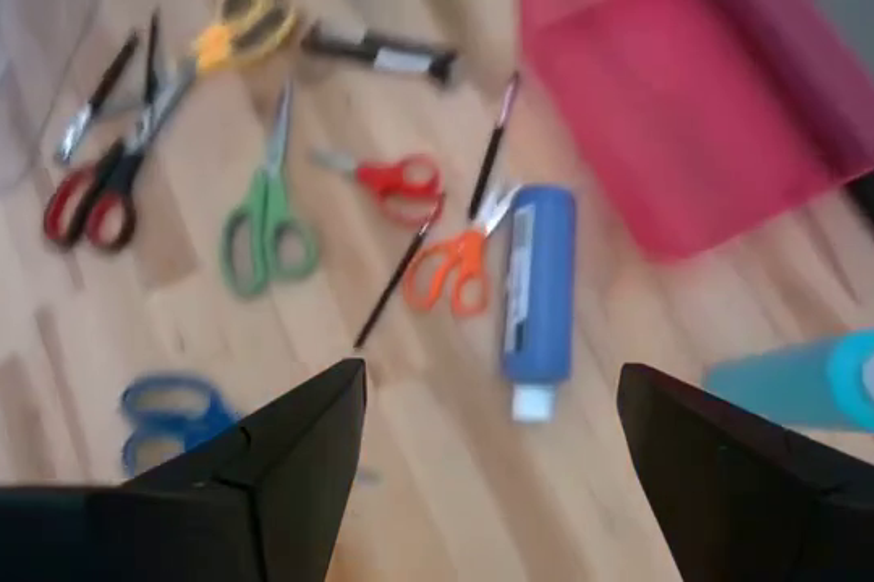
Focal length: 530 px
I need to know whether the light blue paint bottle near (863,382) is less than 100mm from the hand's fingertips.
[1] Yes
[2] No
2
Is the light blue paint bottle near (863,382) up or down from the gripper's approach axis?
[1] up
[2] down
2
